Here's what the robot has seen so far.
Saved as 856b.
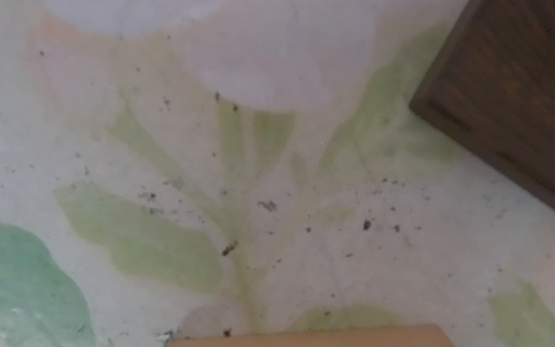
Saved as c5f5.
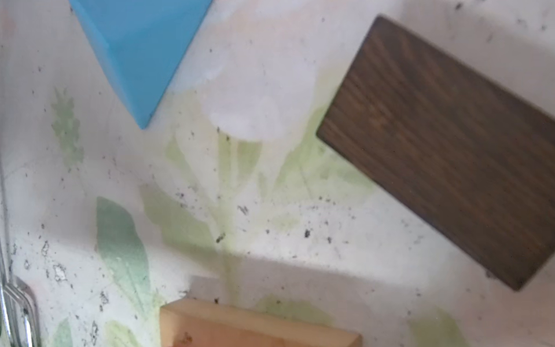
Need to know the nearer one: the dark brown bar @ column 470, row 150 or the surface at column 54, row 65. dark brown bar @ column 470, row 150
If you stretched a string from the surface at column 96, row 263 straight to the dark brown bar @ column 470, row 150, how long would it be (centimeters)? 16.8
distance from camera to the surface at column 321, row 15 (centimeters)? 12.1
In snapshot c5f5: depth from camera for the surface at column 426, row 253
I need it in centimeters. 10.1
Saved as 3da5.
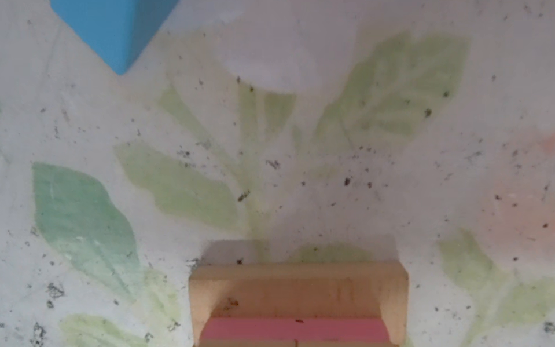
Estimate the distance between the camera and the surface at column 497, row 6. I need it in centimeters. 12.9
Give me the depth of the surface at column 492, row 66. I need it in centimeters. 13.0
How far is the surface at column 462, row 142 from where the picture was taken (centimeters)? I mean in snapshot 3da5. 13.3
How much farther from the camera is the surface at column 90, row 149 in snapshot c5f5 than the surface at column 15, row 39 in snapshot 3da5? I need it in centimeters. 4.4
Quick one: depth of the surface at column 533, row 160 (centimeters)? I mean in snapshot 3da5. 13.1
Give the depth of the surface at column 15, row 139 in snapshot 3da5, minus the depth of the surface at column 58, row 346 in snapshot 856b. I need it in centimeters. 3.6
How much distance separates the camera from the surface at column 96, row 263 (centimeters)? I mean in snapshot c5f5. 18.5
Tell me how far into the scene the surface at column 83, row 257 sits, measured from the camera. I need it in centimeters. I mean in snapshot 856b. 10.5
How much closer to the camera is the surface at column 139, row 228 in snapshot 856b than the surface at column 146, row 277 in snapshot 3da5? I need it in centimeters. 4.2
